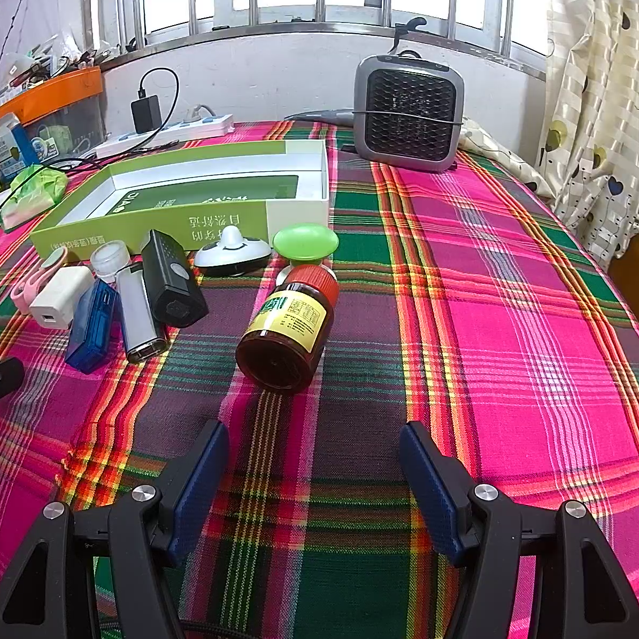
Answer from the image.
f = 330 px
So that the arms' paths don't cross, which object should the right-hand arm in the image handle, the white charger or the green knob?
Answer: the green knob
If some code reports x(the green knob) < x(the white charger) for this photo, which way across the image, left or right, does its x-axis run?
Answer: left
Printing this photo line by line beginning at the top, would the red-capped brown jar start printing earlier than the green knob?
Answer: no
